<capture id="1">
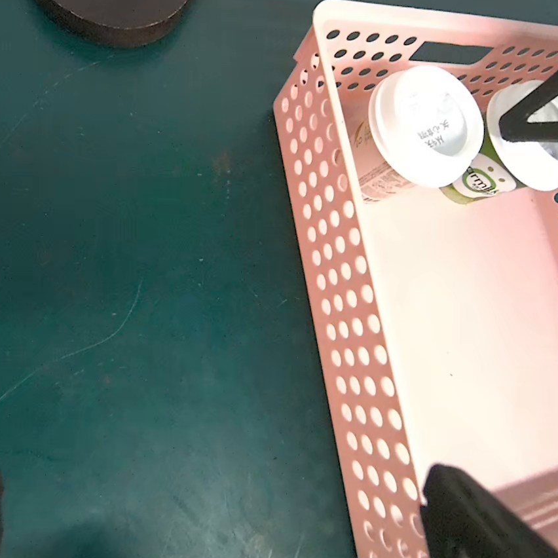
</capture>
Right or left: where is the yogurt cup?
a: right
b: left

a: right

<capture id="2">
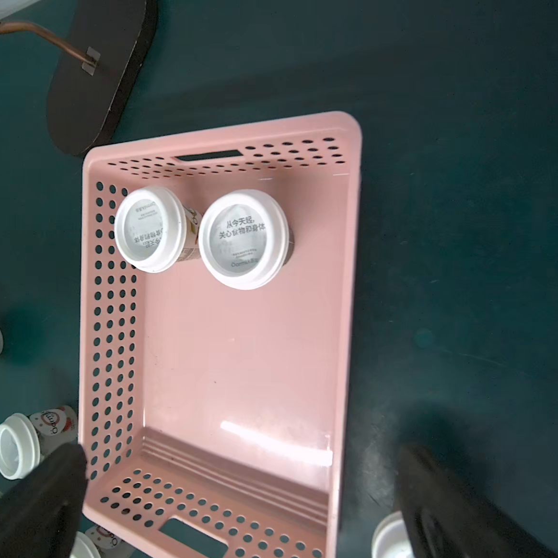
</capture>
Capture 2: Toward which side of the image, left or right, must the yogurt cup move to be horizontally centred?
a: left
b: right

b: right

